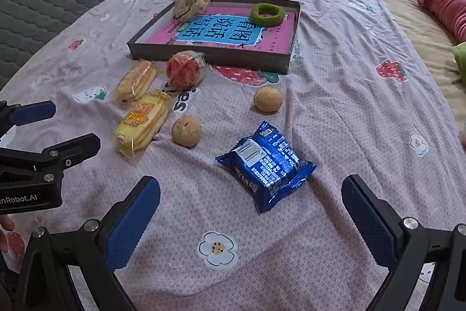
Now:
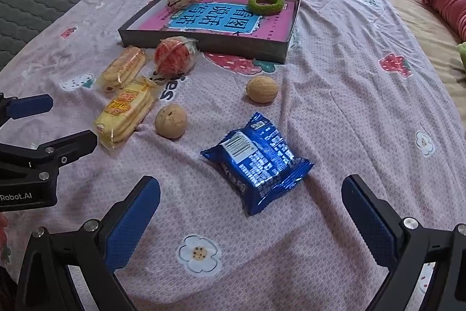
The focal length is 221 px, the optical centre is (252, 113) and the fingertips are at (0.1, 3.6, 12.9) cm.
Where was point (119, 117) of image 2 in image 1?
[138, 128]
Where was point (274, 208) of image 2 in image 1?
[282, 205]
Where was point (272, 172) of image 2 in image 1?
[280, 173]
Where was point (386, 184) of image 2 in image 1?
[382, 182]
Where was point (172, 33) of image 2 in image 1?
[181, 47]
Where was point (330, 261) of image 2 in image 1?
[334, 251]
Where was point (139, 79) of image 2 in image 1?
[153, 92]
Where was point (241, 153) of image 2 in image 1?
[252, 158]
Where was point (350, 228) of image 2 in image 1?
[350, 221]
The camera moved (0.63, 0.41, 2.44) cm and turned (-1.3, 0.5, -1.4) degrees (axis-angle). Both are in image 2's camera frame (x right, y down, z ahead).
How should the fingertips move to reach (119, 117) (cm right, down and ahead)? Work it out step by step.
In image 1: (138, 128)
Lens distortion: too large to triangulate
Depth ~ 19.1 cm
Right of the camera ~ -13.2 cm
Down from the camera ~ 0.4 cm
Offset = (right, down, depth) - fingertips = (-13.2, 0.4, 19.1) - (0.1, 3.6, 12.9) = (-13.3, -3.2, 6.2) cm
Is that point where the fingertips would close? no
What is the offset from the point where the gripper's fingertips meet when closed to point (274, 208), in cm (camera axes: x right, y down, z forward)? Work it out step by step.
In image 1: (282, 205)
Lens distortion: small
Without the rotation = (282, 205) rotated by (1.3, -0.5, 1.4) degrees = (278, 200)
Disparity in y = 200 - 208 = -8 px, too small to triangulate
Depth ~ 16.8 cm
Right of the camera ~ 1.8 cm
Down from the camera ~ 7.7 cm
Offset = (right, down, depth) - fingertips = (1.8, 7.7, 16.8) - (0.1, 3.6, 12.9) = (1.7, 4.1, 3.9) cm
Is that point where the fingertips would close? no
